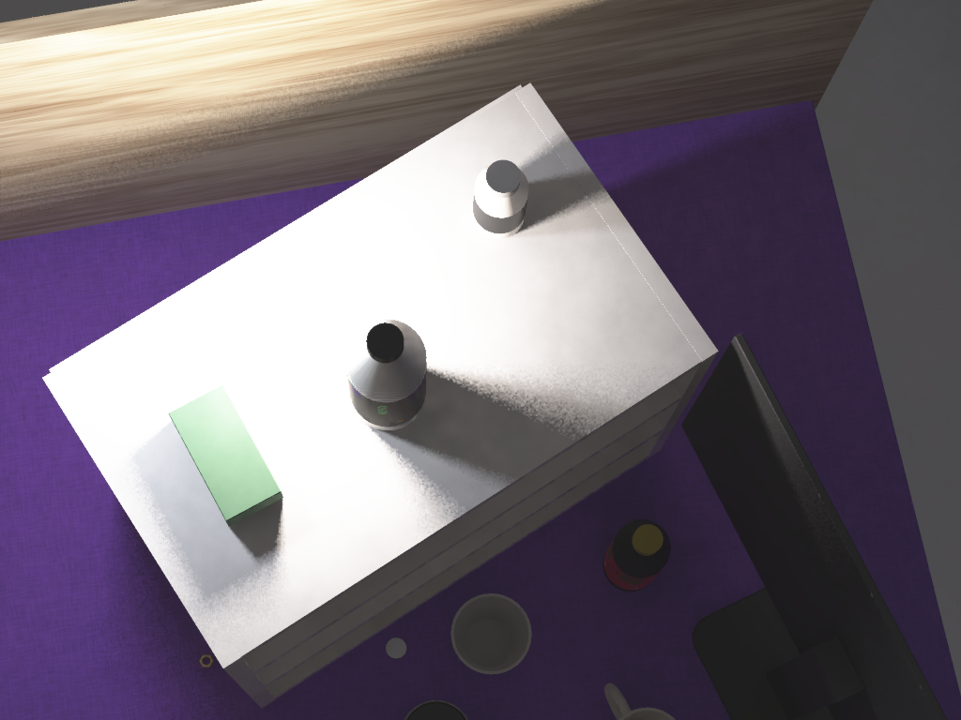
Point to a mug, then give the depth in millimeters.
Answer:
[624,709], 2064 millimeters

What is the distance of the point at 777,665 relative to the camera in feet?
7.100

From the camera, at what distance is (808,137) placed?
232.3cm

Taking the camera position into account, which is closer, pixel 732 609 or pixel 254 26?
pixel 254 26

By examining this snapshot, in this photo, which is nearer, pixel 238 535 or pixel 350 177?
pixel 238 535

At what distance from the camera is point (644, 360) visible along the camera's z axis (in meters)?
1.793

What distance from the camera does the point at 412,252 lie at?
5.939 ft

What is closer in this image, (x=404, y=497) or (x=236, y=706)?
(x=404, y=497)

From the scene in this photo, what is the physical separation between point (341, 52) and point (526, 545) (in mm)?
590

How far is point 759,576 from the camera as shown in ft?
6.909

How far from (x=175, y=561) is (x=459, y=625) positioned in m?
0.456

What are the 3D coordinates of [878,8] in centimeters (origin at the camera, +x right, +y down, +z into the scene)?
(60.6, -53.5, 307.5)

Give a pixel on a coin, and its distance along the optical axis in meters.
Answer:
[396,648], 2.163 meters

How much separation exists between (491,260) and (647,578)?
45.6cm

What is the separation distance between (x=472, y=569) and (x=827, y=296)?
0.508 m

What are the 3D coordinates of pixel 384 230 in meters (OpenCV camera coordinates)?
(-0.086, -0.117, 1.814)

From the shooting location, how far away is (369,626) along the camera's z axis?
2.153 meters

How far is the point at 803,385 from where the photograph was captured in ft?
7.384

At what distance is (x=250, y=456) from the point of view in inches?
68.19
